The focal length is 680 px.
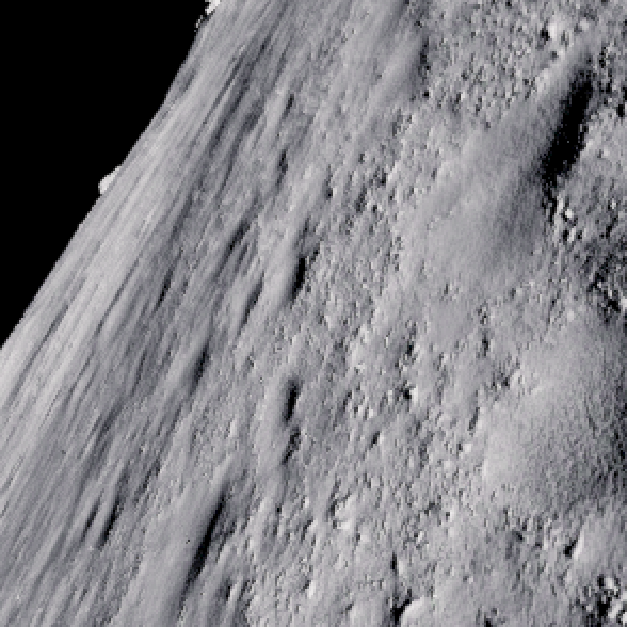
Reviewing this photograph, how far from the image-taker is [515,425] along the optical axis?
10.8 ft

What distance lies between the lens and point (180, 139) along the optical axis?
2249 centimetres

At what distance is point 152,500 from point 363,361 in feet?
12.2

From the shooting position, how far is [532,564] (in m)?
2.95

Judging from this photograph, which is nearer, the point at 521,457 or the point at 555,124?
the point at 521,457

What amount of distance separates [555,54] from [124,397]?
27.7ft

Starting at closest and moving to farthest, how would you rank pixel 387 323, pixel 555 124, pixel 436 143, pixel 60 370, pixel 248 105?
pixel 555 124, pixel 387 323, pixel 436 143, pixel 248 105, pixel 60 370

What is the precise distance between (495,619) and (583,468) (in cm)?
69

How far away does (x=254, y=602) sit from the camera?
15.5ft

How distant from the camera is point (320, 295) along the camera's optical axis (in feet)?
18.8

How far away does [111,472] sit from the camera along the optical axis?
30.9 feet

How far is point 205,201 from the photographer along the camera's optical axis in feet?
39.2

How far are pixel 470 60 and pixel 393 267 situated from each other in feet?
5.60

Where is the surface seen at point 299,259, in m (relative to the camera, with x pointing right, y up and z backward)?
(-0.15, 0.55, -6.52)

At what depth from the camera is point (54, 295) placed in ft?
108

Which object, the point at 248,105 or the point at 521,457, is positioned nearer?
the point at 521,457

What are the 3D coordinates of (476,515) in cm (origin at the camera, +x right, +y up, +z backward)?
(70, -84, -331)

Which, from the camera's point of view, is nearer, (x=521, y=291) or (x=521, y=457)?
(x=521, y=457)

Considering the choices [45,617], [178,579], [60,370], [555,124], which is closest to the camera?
[555,124]

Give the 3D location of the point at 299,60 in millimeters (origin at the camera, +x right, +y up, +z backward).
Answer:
(-220, 3990, -10212)

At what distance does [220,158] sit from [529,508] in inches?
420

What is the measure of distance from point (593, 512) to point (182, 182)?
14.6 metres

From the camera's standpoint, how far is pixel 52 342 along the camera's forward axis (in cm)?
2632
